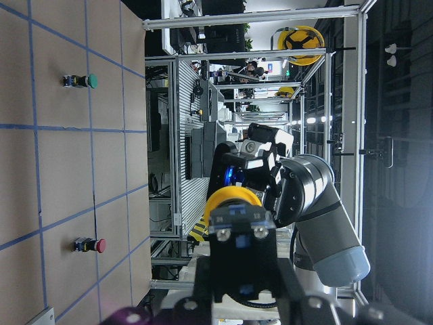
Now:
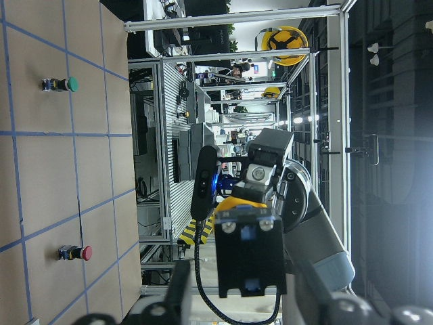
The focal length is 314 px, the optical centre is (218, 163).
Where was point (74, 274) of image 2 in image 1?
[87, 266]
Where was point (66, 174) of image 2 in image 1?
[83, 168]
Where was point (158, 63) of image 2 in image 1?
[174, 61]
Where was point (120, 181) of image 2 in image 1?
[133, 177]
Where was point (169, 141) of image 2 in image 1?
[182, 139]
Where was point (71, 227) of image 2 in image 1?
[86, 219]
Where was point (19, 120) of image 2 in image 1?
[40, 115]
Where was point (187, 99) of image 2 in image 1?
[200, 97]
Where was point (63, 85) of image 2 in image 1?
[83, 82]
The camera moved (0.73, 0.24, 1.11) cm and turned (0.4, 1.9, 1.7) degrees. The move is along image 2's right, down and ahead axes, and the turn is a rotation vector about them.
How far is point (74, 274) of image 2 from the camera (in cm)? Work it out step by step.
In image 1: (87, 266)
Lens distortion: small
Corrected for the turn = (87, 266) rotated by (-0.4, -1.9, -1.7) degrees = (77, 274)
Parallax in x = 77 - 74 = 3 px, too small to triangulate
Estimated depth ≈ 91.6 cm
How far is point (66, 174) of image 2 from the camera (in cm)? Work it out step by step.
In image 1: (83, 168)
Lens distortion: small
Corrected for the turn = (83, 168) rotated by (-0.4, -1.9, -1.7) degrees = (71, 175)
Parallax in x = 71 - 66 = 5 px, too small to triangulate
Estimated depth ≈ 89.1 cm
